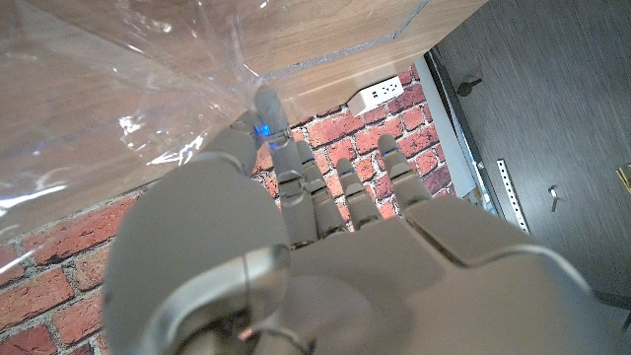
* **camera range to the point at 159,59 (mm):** 171
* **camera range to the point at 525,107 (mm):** 1288
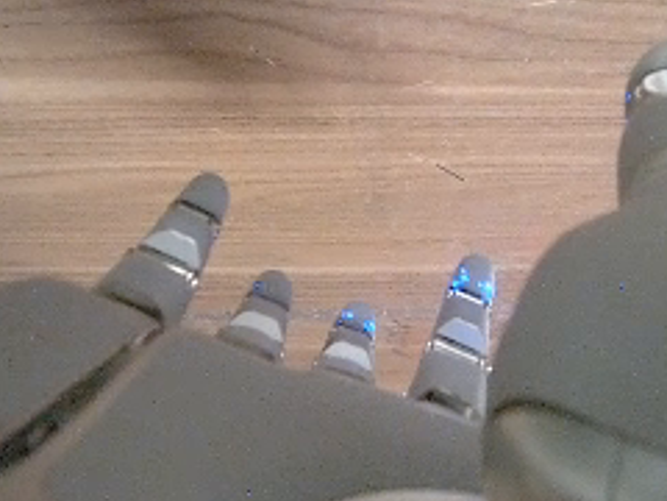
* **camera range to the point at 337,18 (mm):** 214
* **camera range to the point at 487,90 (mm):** 245
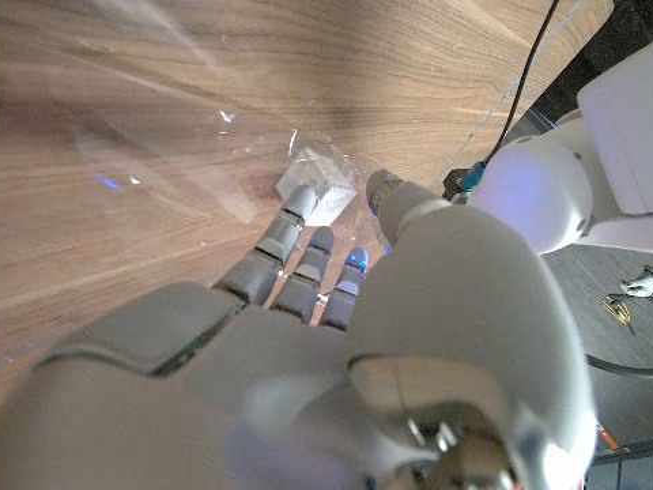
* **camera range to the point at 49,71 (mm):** 164
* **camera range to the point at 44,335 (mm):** 304
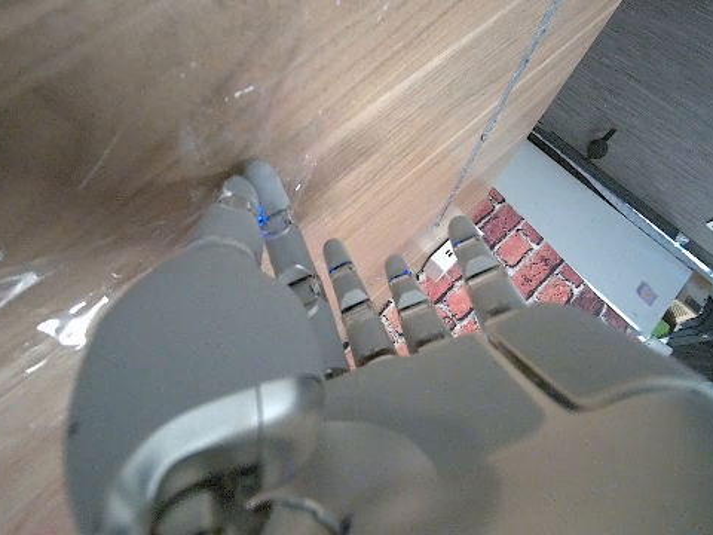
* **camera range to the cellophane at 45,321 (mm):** 108
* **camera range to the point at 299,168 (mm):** 152
